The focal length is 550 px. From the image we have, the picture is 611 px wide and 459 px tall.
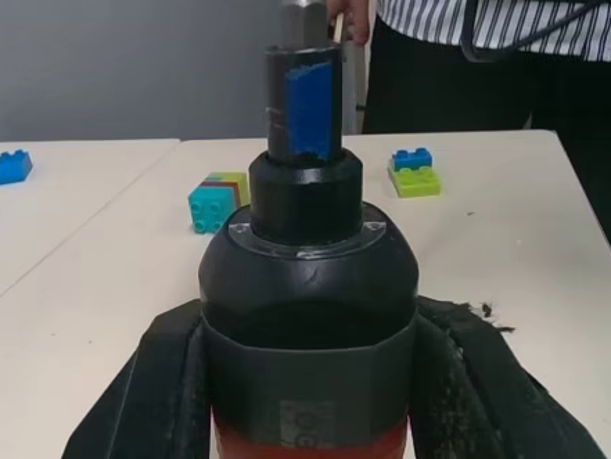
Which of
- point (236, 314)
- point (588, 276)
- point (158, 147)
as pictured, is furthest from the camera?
point (158, 147)

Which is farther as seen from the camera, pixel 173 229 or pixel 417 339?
pixel 173 229

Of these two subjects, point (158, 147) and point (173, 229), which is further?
point (158, 147)

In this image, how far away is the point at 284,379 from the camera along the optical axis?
0.075 m

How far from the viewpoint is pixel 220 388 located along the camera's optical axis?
8.0 cm

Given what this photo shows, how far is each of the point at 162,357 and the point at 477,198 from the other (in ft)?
1.295

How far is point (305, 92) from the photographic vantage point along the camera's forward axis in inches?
2.93

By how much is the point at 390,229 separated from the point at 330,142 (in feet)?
0.051

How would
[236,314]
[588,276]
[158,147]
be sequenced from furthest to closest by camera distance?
[158,147] > [588,276] > [236,314]

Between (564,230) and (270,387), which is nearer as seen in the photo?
(270,387)

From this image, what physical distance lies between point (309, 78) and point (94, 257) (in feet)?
1.205

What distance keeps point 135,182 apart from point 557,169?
0.378 m

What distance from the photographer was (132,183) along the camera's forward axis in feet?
1.734

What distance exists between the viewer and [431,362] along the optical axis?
8.0cm

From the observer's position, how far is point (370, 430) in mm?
80

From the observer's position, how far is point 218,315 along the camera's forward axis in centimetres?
7.7

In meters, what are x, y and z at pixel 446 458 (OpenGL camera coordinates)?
(0.019, -0.031, -0.074)

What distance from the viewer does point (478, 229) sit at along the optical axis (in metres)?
0.395

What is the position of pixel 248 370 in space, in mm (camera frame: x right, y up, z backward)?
(-8, -20, -76)

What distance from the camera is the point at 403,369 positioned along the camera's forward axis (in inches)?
3.19

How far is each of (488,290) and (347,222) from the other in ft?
0.903

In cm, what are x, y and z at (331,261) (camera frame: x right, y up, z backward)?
(0.3, -0.4, -7.3)

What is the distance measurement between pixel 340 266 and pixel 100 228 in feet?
1.352
